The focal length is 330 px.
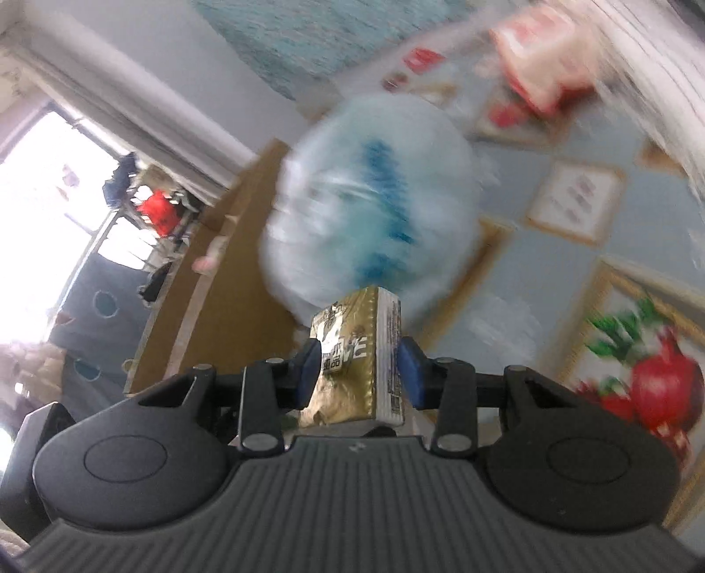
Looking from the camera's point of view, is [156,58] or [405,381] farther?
[156,58]

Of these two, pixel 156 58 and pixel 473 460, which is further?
pixel 156 58

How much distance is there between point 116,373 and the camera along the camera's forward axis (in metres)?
1.884

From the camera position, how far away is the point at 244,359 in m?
0.293

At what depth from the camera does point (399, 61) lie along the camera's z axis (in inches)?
62.83

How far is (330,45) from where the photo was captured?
1.566 meters

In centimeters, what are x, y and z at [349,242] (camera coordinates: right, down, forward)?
(-0.4, -2.0, 22.3)

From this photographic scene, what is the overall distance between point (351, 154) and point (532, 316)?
18.0 cm

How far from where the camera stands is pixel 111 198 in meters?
2.009

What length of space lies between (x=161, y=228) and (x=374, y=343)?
245.4 cm

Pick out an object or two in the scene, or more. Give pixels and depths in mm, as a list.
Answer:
- big white plastic bag (375, 199): 217 mm
- gold tissue pack (353, 353): 130 mm

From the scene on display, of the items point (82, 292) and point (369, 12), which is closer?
point (369, 12)

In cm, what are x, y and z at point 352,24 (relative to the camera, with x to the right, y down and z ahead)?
(-1.6, -136.0, 144.0)

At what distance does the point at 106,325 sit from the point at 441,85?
2.603m

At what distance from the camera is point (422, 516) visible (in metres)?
0.039

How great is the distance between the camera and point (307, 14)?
4.637ft

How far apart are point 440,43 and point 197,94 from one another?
4.393 feet

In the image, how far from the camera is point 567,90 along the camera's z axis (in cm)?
21.1
